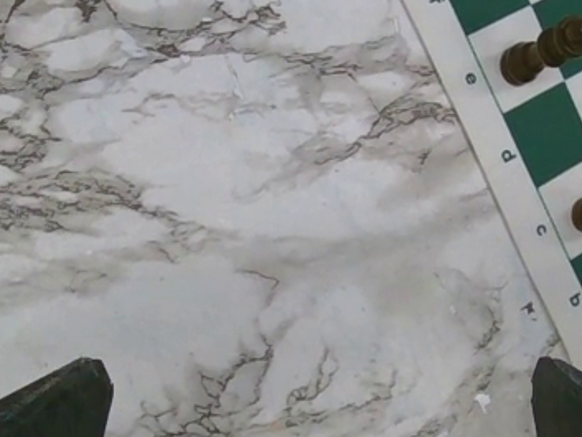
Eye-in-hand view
point (475,230) camera distance (m): 0.312
point (510,320) camera depth (m): 0.314
straight-line distance point (403,70) to point (356,279) (m): 0.091
point (261,322) ↔ point (83,259) distance (m): 0.072
camera range to point (83,259) (m): 0.274
